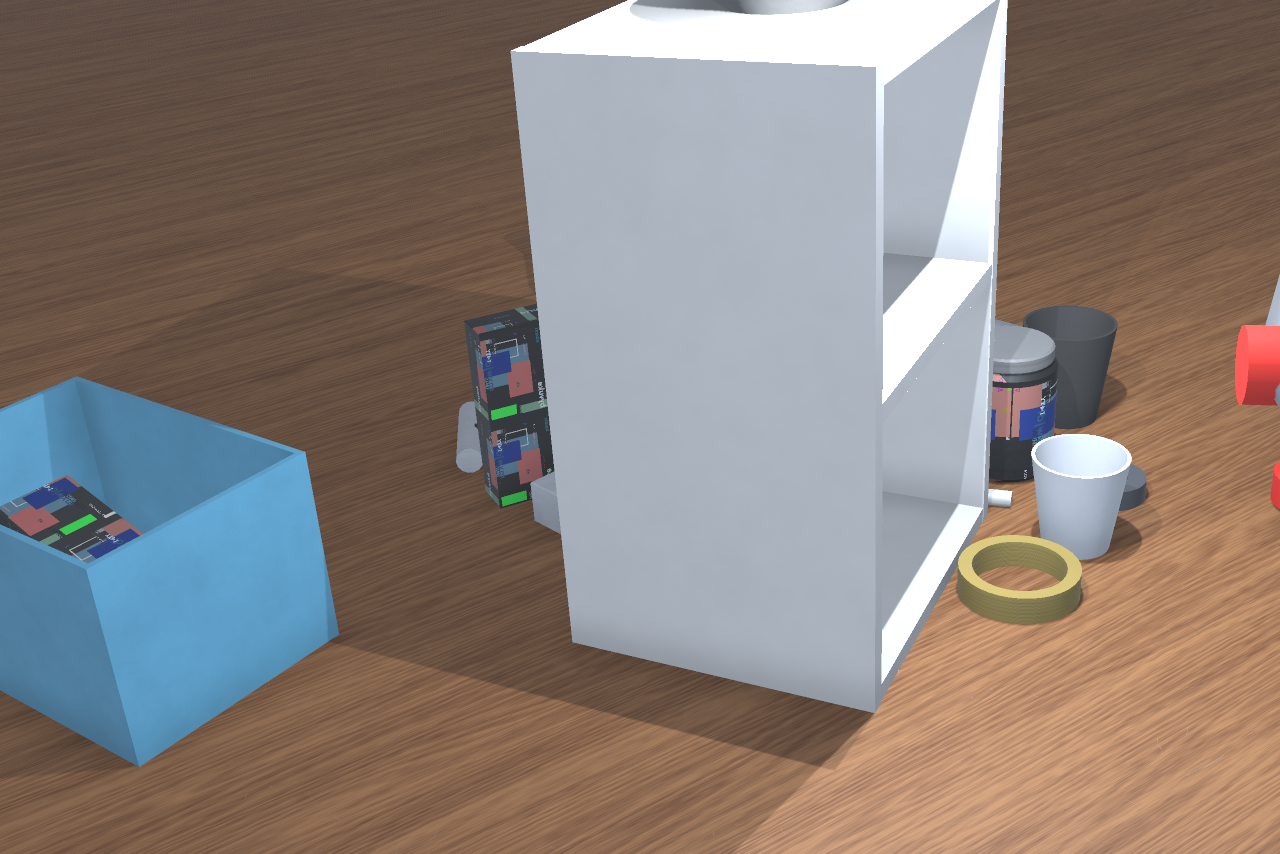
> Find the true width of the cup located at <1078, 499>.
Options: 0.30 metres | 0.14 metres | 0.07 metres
0.07 metres
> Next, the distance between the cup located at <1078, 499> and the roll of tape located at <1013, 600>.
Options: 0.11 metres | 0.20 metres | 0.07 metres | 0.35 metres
0.11 metres
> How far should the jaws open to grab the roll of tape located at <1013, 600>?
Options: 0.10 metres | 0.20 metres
0.10 metres
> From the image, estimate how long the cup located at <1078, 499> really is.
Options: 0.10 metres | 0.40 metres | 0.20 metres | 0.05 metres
0.10 metres
